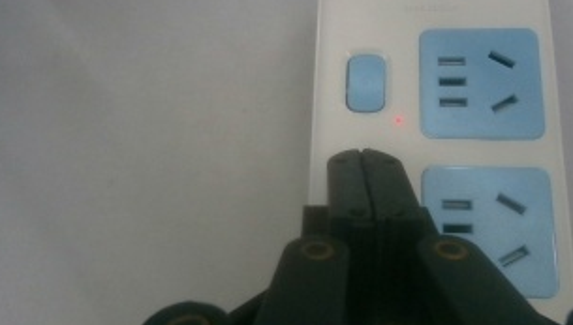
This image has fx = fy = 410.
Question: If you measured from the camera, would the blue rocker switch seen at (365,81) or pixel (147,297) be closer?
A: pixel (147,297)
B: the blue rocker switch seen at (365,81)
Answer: B: the blue rocker switch seen at (365,81)

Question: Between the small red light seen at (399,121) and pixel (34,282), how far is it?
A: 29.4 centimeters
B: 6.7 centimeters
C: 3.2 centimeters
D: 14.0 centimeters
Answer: D: 14.0 centimeters

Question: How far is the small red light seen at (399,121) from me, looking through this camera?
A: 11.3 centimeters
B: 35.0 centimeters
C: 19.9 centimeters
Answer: A: 11.3 centimeters

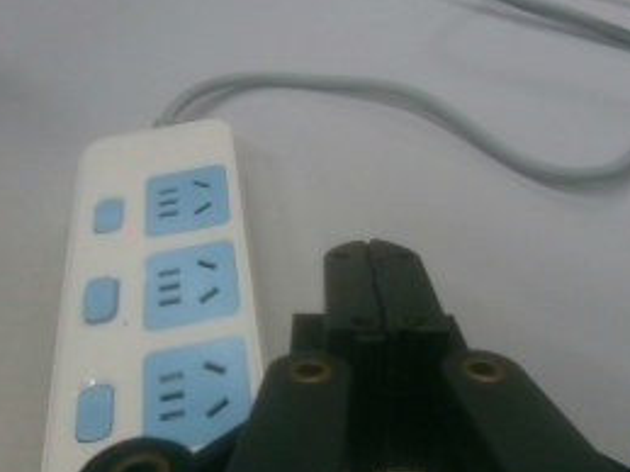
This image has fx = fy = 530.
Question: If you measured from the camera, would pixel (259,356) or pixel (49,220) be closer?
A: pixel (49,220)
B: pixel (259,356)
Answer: B: pixel (259,356)

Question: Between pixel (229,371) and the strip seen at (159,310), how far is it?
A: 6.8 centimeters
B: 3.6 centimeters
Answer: B: 3.6 centimeters

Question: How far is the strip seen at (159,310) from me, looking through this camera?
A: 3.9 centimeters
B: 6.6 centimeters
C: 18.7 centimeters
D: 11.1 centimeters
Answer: C: 18.7 centimeters

